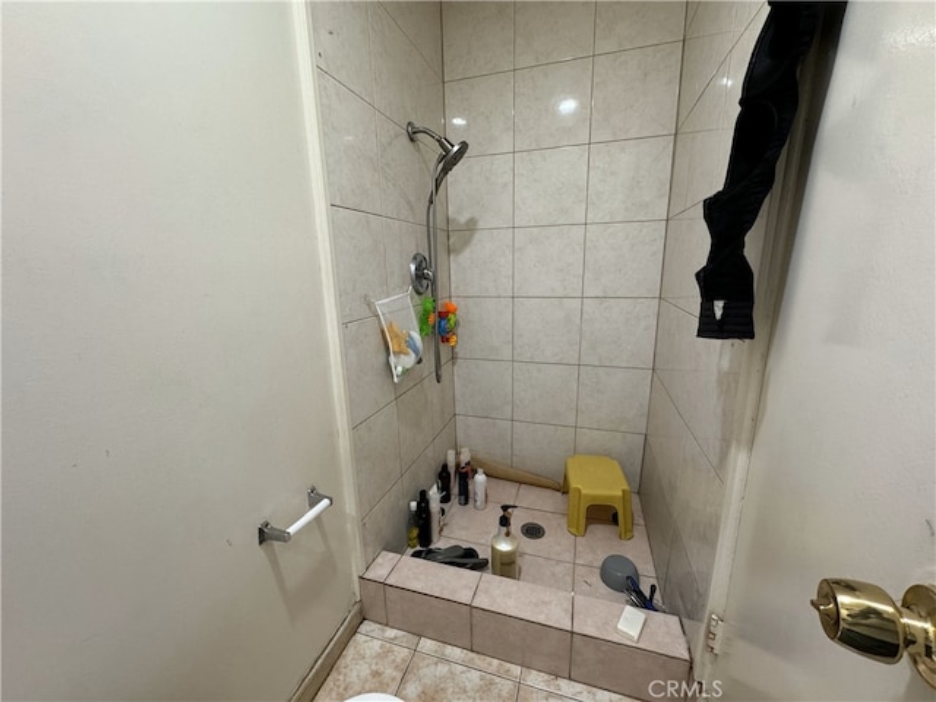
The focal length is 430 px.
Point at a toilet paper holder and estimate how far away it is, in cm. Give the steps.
Position in the image: (300, 522)
Endpoints: (261, 543), (328, 496)
Apparent size = sqrt((328 - 261)**2 + (543 - 496)**2) = 82 px
Real size ~ 17.2 cm
Depth = focal length * real size / apparent size = 430 * 17.2 / 82 = 90.2 cm
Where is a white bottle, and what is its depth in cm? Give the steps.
Position in the image: (435, 512)
Endpoints: (433, 484), (435, 541)
Apparent size = sqrt((435 - 433)**2 + (541 - 484)**2) = 57 px
Real size ~ 18.6 cm
Depth = focal length * real size / apparent size = 430 * 18.6 / 57 = 140.3 cm
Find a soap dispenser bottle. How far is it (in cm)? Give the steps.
Position in the image: (505, 546)
Endpoints: (505, 505), (505, 576)
Apparent size = 576 - 505 = 71 px
Real size ~ 20.0 cm
Depth = focal length * real size / apparent size = 430 * 20.0 / 71 = 121.1 cm
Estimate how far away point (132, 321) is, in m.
0.652
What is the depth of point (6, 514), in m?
0.563
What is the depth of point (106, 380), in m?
0.632
